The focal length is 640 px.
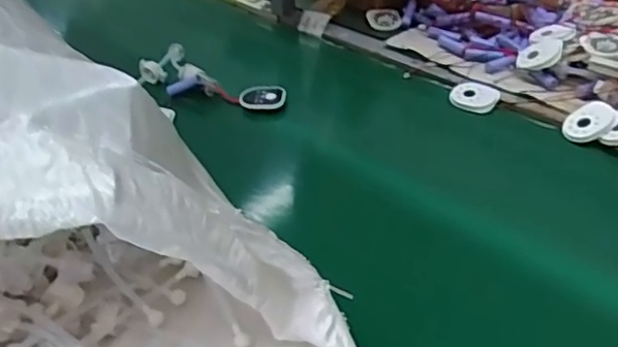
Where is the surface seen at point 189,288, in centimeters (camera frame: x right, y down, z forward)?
(-10.4, 10.1, 56.3)

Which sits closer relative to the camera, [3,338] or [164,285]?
[3,338]

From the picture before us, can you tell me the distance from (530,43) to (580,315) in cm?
39.5

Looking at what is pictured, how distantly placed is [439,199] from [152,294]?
288 mm

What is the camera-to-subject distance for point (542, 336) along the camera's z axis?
592 millimetres

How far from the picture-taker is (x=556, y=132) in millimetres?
743

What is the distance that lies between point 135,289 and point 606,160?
0.500 meters

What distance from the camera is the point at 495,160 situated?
0.692m

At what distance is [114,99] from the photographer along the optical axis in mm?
445

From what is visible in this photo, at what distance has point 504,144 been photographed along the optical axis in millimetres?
722

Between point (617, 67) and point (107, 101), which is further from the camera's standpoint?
point (617, 67)

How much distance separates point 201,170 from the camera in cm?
57.2

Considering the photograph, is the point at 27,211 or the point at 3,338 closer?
the point at 27,211

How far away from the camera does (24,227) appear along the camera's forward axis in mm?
309

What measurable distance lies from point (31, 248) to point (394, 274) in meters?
0.312

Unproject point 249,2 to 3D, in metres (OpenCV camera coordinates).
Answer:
(-0.107, -0.307, 1.155)

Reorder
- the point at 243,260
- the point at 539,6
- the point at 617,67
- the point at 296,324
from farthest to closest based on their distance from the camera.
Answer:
the point at 539,6, the point at 617,67, the point at 296,324, the point at 243,260

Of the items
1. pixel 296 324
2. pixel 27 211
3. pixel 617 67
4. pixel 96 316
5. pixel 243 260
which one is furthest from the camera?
pixel 617 67

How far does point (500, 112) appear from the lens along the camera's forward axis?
78.8 cm

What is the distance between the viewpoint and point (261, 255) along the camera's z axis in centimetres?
43.7

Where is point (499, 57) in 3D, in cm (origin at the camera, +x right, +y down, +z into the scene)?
(25.7, -15.6, 86.6)

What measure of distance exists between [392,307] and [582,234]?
206 millimetres

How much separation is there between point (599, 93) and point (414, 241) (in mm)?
337
